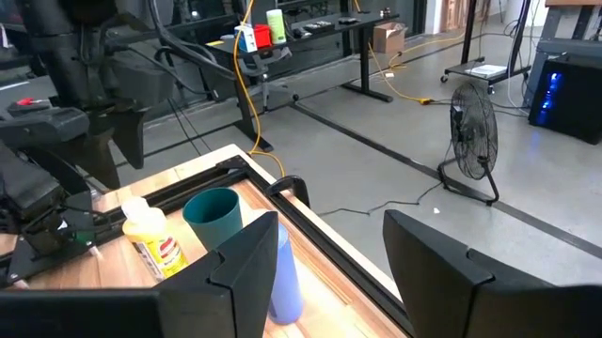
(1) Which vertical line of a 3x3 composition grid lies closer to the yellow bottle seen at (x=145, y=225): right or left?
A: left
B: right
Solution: A
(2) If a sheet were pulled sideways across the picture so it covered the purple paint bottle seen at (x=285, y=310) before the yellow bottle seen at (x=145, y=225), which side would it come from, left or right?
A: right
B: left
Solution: A
